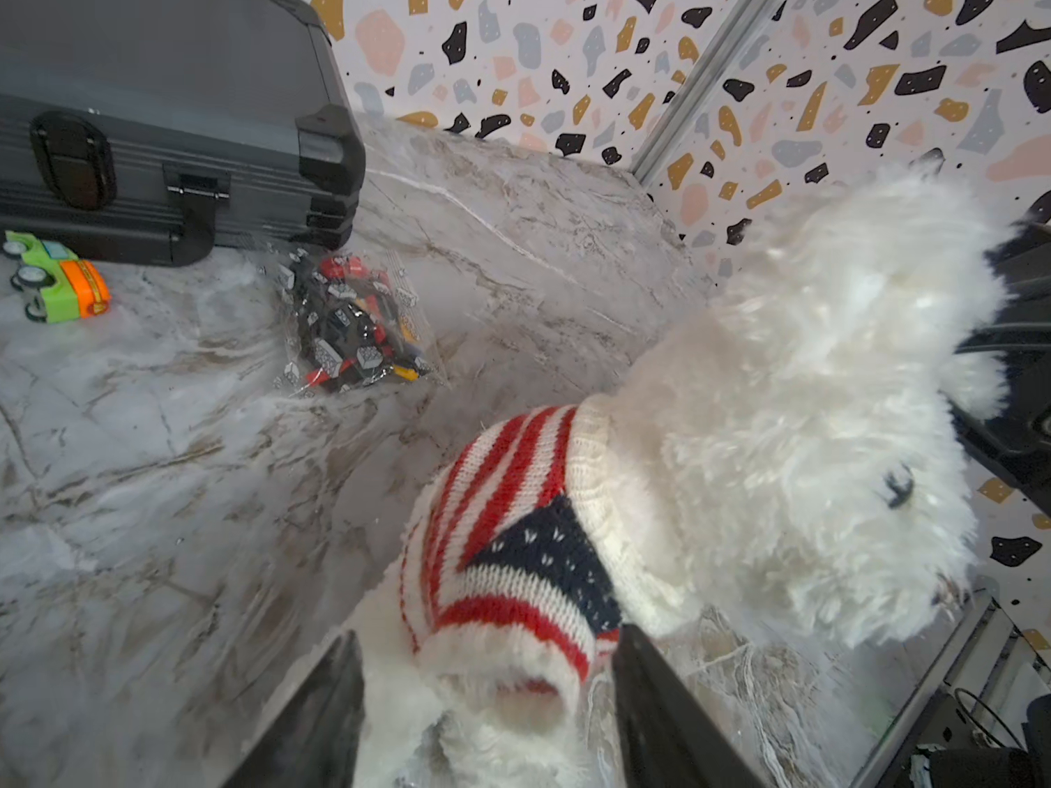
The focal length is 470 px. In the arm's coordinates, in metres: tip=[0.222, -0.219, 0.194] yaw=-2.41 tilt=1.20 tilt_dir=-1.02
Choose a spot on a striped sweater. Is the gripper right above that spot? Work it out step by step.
Striped sweater: pixel (508, 600)
Where the gripper would land: (316, 749)
Error right in the picture ≈ 0.017 m
Error up in the picture ≈ 0.019 m
Picture right, in the arm's axes = (cos(yaw), sin(yaw)) = (cos(-2.41), sin(-2.41)) = (-0.744, -0.668)
Picture up, in the arm's axes = (-sin(yaw), cos(yaw)) = (0.668, -0.744)
Move = error right × picture right + error up × picture up = 0.017 × (-0.744, -0.668) + 0.019 × (0.668, -0.744) = (0.000, -0.025) m
Target = tip + move = (0.222, -0.219) + (0.000, -0.025) = (0.222, -0.244) m
Distance to move = √(0.000² + (-0.025)²) = 0.025 m
Lined up (within 0.02 m)? 0.025 ≥ 0.02, so no
